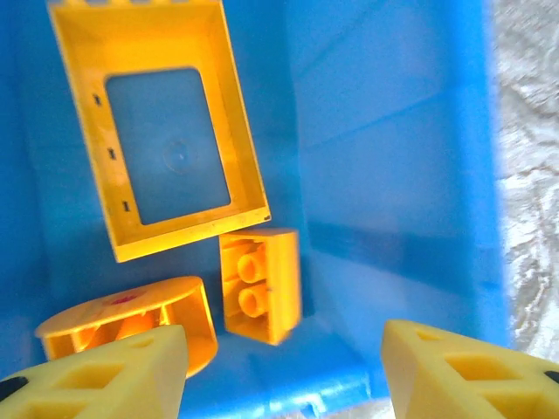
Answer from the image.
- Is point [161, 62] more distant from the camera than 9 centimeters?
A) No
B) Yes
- B
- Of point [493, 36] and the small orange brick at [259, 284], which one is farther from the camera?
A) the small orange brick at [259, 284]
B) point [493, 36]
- B
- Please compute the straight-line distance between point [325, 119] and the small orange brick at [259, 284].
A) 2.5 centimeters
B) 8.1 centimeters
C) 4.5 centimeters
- B
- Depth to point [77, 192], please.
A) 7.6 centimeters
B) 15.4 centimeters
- B
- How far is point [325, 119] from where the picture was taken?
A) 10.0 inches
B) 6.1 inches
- B
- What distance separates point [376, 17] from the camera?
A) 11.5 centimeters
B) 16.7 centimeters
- A
